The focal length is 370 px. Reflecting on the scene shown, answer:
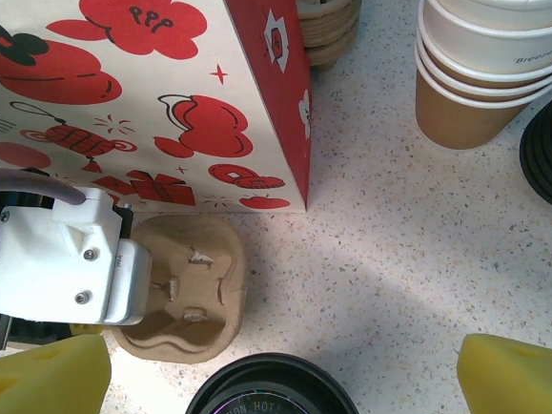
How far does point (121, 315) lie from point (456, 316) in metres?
0.222

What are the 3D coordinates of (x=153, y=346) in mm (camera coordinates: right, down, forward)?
(-86, 98, 259)

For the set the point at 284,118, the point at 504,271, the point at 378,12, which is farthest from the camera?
the point at 378,12

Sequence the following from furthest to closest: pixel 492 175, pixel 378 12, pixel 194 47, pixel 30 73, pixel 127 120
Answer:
pixel 378 12, pixel 492 175, pixel 127 120, pixel 30 73, pixel 194 47

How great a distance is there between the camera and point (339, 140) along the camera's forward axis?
32.3 cm

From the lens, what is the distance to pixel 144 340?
0.266 meters

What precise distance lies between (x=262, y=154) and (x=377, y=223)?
0.406ft

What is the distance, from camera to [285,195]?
27.9 centimetres

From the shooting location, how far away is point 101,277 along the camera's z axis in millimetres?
170

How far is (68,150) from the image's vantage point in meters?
0.232

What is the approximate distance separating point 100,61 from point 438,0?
15.2 cm

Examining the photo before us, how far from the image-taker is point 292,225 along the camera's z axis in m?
0.309

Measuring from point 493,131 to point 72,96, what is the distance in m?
0.260

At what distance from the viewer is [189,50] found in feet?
0.462

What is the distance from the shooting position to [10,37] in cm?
13.9

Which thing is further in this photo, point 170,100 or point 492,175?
point 492,175

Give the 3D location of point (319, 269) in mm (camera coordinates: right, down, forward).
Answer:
(35, 49, 293)

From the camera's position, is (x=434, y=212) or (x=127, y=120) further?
(x=434, y=212)

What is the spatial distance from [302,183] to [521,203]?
0.539 feet

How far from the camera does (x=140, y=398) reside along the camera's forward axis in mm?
292

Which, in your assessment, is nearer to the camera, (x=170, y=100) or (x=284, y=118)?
(x=170, y=100)

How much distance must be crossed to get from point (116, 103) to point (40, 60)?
0.034 metres

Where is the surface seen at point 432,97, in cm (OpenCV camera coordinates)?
(10.0, -7.0, 23.9)
